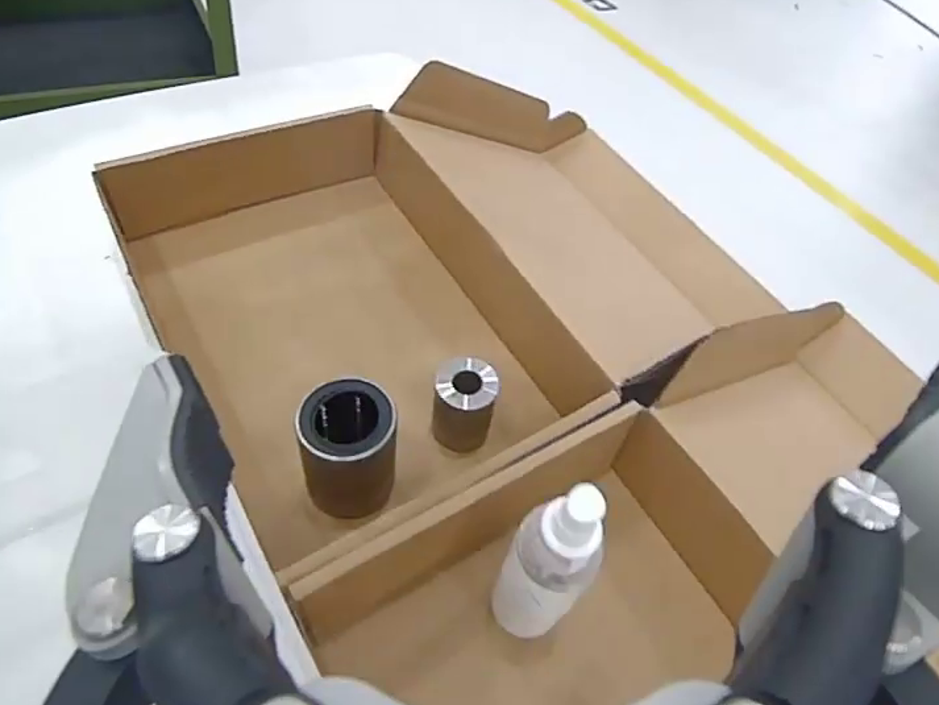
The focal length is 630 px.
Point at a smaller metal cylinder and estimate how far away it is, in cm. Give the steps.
Location: (464, 406)
Endpoints: (463, 453), (468, 356)
Apparent span = √((468 − 463)² + (453 − 356)²) = 97 px
True span ≈ 6.1 cm
Distance from the camera = focal length × true span ÷ apparent span = 630 × 6.1 ÷ 97 = 39.6 cm
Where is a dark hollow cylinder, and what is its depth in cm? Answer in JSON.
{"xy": [347, 447], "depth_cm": 31.7}
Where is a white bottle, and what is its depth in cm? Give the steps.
Location: (545, 563)
Endpoints: (512, 540), (594, 580)
Apparent span = √((594 − 512)² + (580 − 540)²) = 91 px
True span ≈ 4.0 cm
Distance from the camera = focal length × true span ÷ apparent span = 630 × 4.0 ÷ 91 = 27.7 cm
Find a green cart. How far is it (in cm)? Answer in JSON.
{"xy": [74, 29], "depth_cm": 95.2}
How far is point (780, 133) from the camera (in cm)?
215.0
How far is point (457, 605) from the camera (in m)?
0.34
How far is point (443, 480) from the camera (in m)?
0.39
